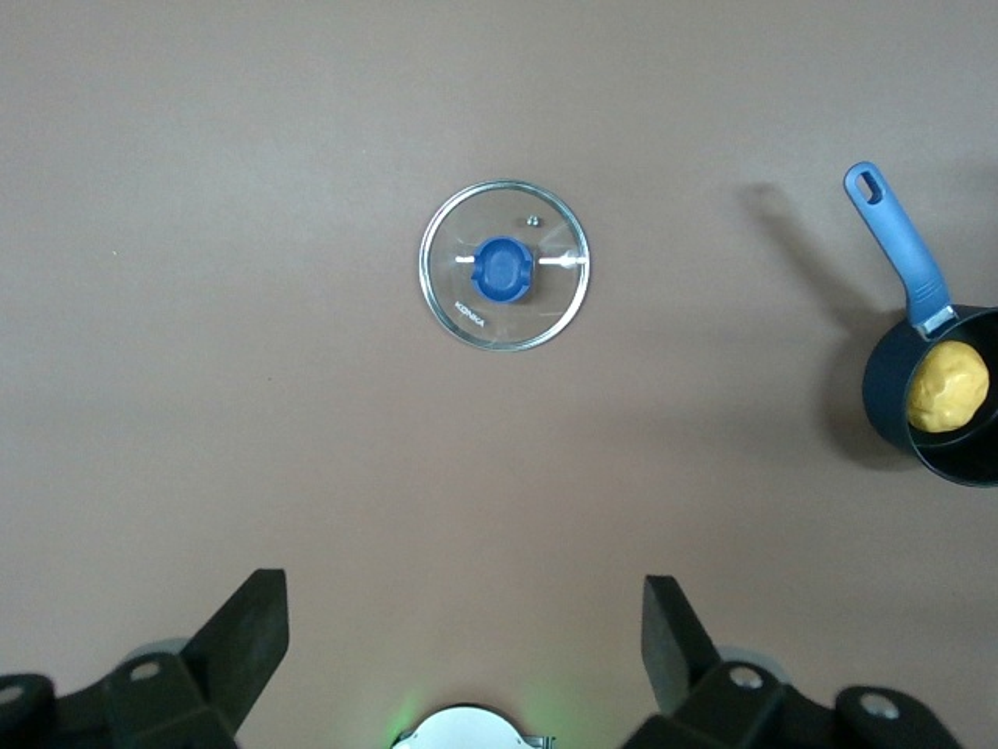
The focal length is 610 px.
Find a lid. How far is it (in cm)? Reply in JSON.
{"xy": [506, 269], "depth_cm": 55.7}
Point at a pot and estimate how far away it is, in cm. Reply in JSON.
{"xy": [889, 375], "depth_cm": 57.5}
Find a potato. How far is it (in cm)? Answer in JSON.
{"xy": [948, 389], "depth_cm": 56.1}
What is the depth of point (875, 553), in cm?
66.5
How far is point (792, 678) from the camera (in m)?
0.70
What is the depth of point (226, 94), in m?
0.59
